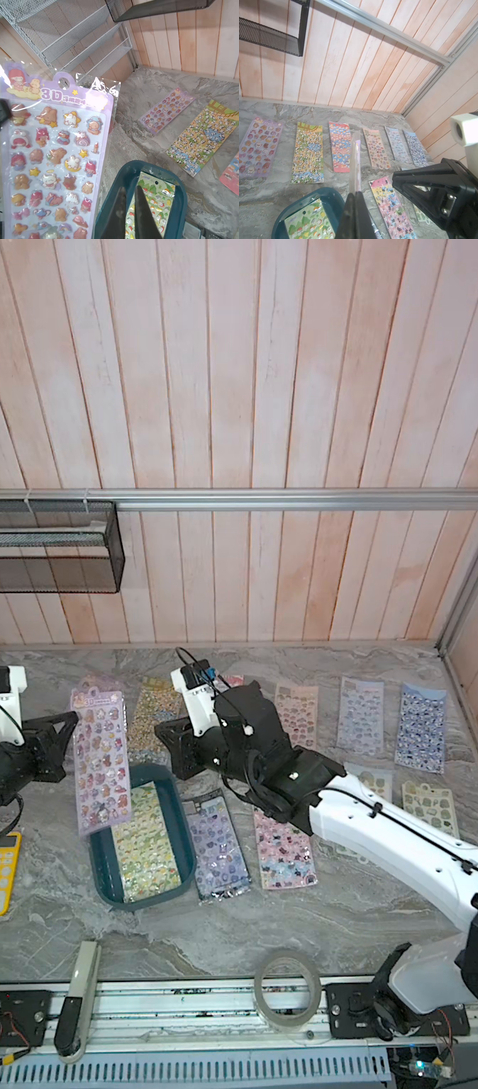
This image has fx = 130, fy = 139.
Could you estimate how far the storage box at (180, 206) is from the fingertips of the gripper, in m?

0.265 m

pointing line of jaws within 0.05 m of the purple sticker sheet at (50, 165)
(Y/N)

N

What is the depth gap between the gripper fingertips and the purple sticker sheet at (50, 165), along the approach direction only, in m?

0.038 m

